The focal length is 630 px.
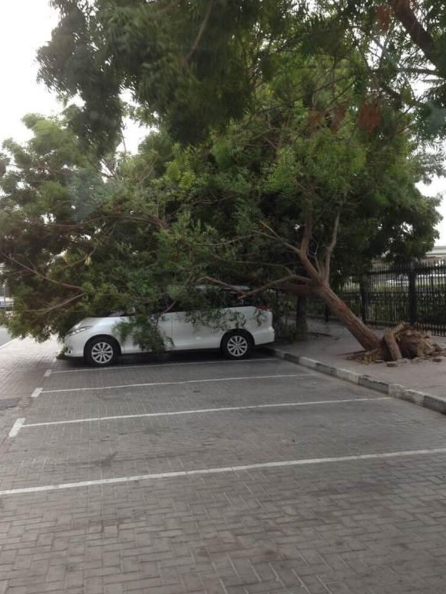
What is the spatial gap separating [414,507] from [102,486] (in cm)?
265

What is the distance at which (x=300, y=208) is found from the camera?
46.6ft

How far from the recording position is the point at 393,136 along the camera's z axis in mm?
7520

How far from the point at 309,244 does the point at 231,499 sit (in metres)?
10.5

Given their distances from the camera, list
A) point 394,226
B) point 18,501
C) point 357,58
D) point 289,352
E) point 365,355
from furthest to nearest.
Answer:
point 394,226, point 289,352, point 365,355, point 357,58, point 18,501

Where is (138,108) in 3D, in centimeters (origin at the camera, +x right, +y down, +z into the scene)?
(-87, -194, 645)

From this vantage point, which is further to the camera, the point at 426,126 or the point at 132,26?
the point at 426,126

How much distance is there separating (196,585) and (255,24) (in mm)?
4388

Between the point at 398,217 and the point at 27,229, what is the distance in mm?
10149

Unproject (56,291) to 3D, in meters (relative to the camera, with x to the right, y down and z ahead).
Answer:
(-3.94, -0.13, 14.82)

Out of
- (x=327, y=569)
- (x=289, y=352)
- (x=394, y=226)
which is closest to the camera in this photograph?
(x=327, y=569)

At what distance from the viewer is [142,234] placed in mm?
14599

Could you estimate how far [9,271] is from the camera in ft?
47.9

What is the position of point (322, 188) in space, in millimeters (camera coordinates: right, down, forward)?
(2115, -2299, 13311)

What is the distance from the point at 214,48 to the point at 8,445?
16.2 ft

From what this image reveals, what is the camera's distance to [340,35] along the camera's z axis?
6.01 meters

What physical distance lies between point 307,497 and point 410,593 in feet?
5.47

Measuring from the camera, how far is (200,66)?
4644 mm

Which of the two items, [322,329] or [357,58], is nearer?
[357,58]

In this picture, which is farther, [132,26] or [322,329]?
[322,329]

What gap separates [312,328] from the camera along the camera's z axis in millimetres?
20896

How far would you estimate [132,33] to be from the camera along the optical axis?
156 inches

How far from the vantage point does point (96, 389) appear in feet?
36.3
